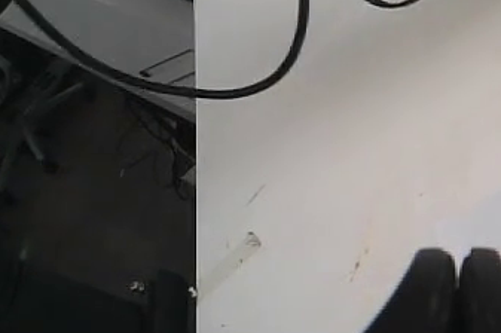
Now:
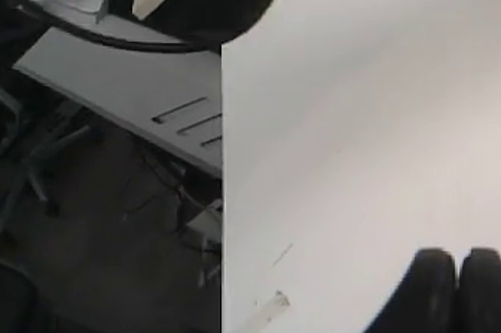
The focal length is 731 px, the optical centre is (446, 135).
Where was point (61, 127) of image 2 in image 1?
[53, 85]
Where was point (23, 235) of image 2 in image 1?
[21, 194]
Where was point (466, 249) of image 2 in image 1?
[434, 181]
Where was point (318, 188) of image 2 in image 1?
[289, 127]
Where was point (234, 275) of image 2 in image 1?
[207, 219]
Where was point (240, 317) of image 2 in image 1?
[213, 260]
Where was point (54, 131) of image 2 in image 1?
[46, 89]
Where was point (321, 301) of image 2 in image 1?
[292, 240]
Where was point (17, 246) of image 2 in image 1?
[16, 204]
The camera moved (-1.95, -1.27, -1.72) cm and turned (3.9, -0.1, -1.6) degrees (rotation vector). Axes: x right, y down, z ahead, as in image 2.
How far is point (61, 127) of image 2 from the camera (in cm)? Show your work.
Same point in image 1: (53, 85)
Lens distortion: too large to triangulate
Depth by eye ~ 451.8 cm
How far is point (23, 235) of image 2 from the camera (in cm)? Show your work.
Same point in image 1: (21, 194)
Lens distortion: too large to triangulate
Depth by eye ~ 386.1 cm
